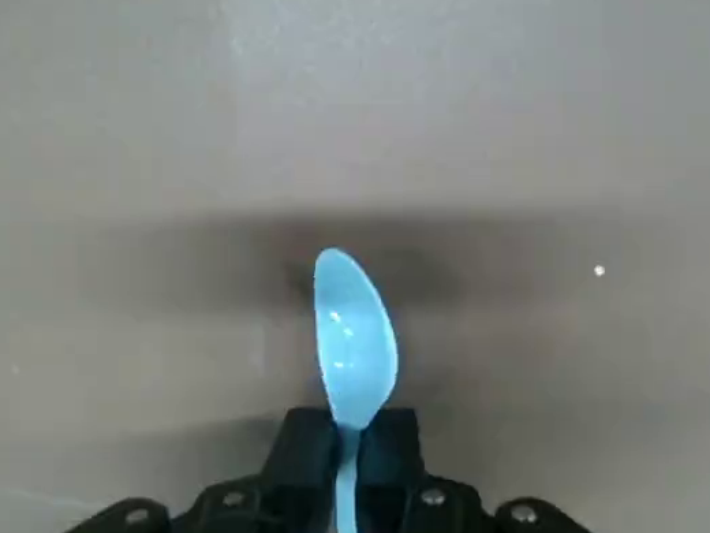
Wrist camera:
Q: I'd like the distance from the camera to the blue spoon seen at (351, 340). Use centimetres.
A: 14.7 cm.
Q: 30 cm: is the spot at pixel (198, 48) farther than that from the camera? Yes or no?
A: No.
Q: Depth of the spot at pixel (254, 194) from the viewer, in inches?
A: 6.1 in.
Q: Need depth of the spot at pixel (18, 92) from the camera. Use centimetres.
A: 15.1 cm.
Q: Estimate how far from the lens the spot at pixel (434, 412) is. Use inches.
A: 6.7 in.
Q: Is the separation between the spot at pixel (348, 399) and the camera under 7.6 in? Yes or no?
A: Yes.
